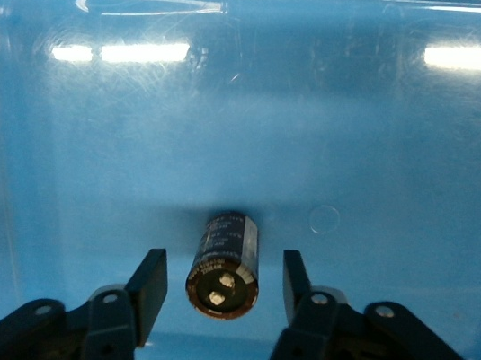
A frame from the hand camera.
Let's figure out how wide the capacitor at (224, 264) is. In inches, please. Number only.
1.1
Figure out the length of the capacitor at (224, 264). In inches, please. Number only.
2.0
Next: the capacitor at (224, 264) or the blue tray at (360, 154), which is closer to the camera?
capacitor
